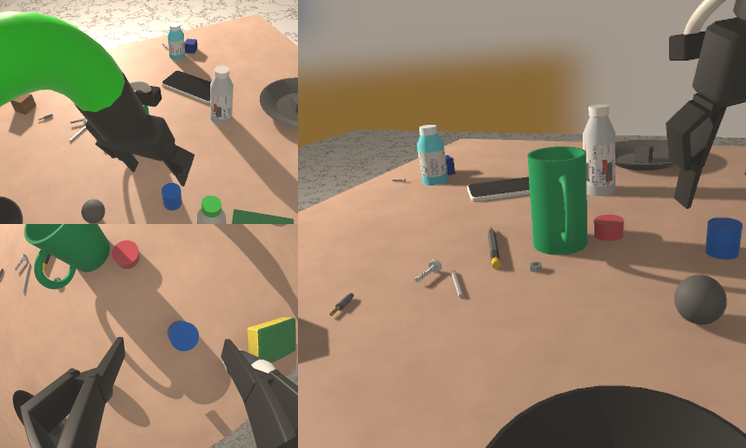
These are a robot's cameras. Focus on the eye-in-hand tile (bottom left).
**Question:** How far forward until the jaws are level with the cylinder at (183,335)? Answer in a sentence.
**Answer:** The approach depth from the fingertips to the cylinder at (183,335) is about 4.3 centimetres.

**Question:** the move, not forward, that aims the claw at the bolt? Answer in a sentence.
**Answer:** The end effector points straight at the bolt after shifting 27.7 centimetres left and 11.4 centimetres up.

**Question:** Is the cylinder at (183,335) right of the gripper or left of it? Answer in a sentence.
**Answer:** The cylinder at (183,335) is positioned to the gripper's right.

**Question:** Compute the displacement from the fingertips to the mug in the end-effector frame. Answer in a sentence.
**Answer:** Using the gripper's own axes, the move from the fingertips to the mug is 9.8 centimetres left, 10.3 centimetres up and 0.8 centimetres forward.

